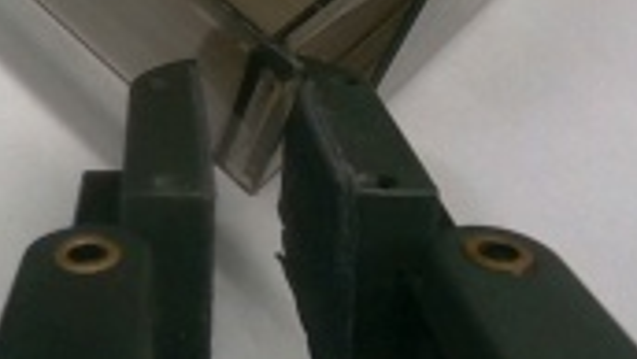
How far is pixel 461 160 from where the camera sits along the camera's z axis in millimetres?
141

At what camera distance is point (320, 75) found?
0.093 m

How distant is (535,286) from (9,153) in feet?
0.271

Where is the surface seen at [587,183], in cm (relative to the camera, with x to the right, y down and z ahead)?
(4.4, 0.0, 14.5)

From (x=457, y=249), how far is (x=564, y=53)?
0.307 feet

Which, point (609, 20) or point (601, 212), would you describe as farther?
point (609, 20)

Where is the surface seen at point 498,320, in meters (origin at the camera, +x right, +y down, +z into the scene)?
(0.013, 0.010, 0.067)

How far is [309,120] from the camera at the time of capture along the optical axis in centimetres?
8.6

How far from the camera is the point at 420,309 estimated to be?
0.248ft

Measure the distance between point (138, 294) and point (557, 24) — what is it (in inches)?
4.67

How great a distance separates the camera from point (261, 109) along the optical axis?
0.096 metres

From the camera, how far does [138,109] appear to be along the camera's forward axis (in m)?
0.085

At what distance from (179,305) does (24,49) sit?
7.3 centimetres

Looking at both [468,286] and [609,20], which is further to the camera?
[609,20]

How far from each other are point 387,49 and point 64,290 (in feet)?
0.164

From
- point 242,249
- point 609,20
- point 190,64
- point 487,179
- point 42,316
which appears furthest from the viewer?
point 609,20

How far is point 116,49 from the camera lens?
12.0 centimetres

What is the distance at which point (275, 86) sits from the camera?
0.092 m

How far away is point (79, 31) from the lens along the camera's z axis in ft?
0.420

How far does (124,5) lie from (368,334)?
50 mm

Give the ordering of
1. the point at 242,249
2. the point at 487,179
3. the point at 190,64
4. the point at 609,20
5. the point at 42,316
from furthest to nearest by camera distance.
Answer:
the point at 609,20, the point at 487,179, the point at 242,249, the point at 190,64, the point at 42,316

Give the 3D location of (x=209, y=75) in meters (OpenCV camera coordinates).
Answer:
(-0.013, -0.012, 0.096)

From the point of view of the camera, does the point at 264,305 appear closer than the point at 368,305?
No
